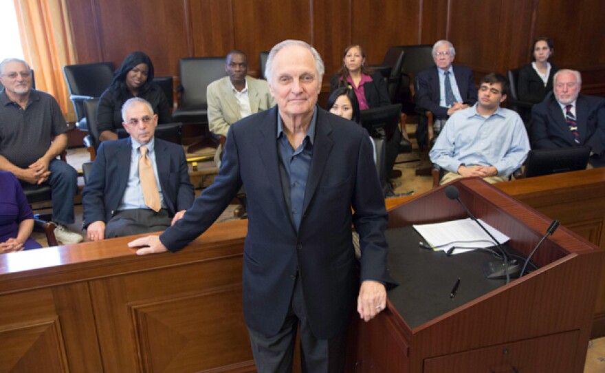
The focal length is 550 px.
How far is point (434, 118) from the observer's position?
5.16 m

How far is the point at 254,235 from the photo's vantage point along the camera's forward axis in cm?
164

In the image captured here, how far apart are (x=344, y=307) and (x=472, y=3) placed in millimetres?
5502

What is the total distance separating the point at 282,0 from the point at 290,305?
4969mm

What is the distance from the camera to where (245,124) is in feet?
5.29

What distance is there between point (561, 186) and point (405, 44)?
178 inches

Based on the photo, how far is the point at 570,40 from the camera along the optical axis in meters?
6.11

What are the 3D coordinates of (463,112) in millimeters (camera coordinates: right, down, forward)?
(1055, -484, 3600)

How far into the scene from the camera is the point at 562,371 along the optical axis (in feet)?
5.14

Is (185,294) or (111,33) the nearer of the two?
(185,294)

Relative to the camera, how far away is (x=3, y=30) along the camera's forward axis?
5.47m

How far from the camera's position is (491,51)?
6.09m

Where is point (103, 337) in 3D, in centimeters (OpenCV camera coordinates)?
(-71, 54, 195)

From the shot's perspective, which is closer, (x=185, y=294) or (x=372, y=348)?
(x=372, y=348)

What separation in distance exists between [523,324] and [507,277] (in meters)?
0.13

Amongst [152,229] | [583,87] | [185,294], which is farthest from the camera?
[583,87]

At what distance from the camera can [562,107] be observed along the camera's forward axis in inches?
155

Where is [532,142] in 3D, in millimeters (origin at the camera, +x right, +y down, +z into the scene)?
(1679, -324, 4016)

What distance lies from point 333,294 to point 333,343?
173 millimetres

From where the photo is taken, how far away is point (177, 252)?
1.94m

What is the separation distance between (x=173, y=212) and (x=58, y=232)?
130 cm

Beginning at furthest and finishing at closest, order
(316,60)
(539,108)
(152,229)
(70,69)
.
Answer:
1. (70,69)
2. (539,108)
3. (152,229)
4. (316,60)

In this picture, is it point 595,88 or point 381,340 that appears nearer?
point 381,340
